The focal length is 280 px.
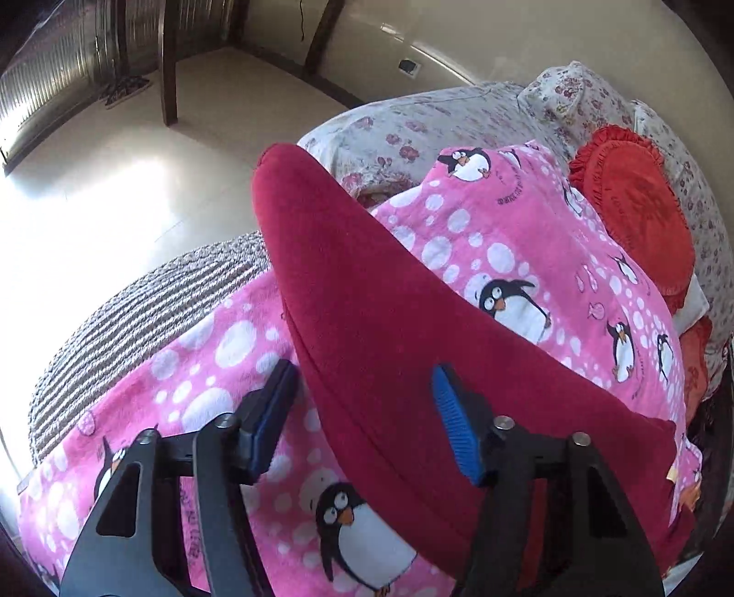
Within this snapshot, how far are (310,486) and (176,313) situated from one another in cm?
10.7

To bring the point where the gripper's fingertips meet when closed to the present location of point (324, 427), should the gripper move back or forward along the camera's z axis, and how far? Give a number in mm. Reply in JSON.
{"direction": "back", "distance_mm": 29}

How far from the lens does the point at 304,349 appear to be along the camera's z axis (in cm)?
10.7

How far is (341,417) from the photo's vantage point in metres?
0.099

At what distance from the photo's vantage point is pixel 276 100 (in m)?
0.954

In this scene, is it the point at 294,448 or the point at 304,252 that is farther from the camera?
the point at 304,252

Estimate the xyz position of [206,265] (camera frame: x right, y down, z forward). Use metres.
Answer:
(-0.092, -0.020, 0.146)

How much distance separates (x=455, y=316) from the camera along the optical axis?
0.134 metres

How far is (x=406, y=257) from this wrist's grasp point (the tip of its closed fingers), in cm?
6.5

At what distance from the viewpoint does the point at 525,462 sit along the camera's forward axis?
2.21 inches

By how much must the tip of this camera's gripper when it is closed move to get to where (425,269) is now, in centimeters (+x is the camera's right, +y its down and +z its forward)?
(3.4, -5.1, 1.8)

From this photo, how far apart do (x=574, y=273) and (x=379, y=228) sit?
0.134 m

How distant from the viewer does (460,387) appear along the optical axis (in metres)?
0.093

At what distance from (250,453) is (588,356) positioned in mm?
199

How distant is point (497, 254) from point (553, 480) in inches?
4.99

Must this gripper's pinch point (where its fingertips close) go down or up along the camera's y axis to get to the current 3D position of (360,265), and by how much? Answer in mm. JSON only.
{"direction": "up", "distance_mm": 51}

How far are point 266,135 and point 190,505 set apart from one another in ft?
3.558

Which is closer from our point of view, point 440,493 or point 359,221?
point 440,493

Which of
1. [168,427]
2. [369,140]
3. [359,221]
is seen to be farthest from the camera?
[369,140]

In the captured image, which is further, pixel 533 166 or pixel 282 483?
pixel 533 166

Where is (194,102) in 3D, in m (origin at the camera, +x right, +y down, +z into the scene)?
(-0.708, -0.831, 0.809)

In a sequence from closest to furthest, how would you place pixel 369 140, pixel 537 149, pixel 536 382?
pixel 536 382
pixel 369 140
pixel 537 149

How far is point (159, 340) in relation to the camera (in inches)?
4.49

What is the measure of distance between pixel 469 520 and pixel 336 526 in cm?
5.4

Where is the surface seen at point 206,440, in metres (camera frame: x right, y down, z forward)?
(-0.044, 0.039, 0.063)

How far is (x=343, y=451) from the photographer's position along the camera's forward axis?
0.096 metres

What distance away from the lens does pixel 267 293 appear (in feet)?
0.438
